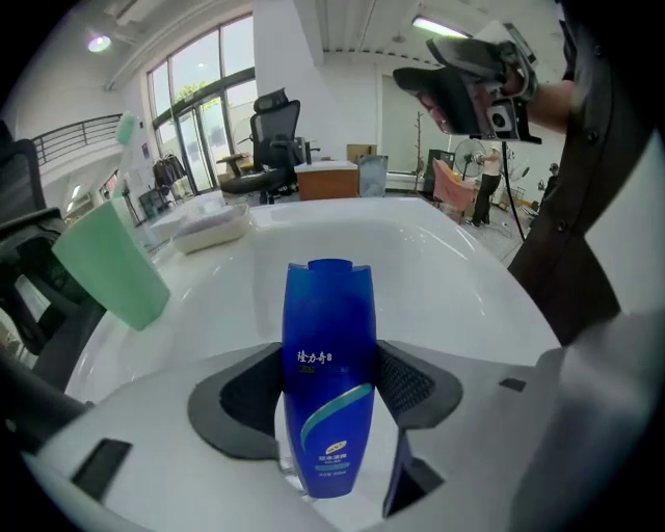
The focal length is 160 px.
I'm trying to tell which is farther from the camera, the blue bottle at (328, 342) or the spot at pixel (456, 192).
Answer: the spot at pixel (456, 192)
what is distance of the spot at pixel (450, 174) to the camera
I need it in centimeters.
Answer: approximately 188.6 centimeters
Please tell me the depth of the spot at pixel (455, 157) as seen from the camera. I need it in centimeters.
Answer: approximately 215.9 centimeters
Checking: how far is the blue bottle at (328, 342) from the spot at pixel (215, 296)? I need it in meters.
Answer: approximately 0.124 meters
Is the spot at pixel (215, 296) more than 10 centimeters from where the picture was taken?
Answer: yes
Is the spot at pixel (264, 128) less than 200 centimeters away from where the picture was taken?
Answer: yes
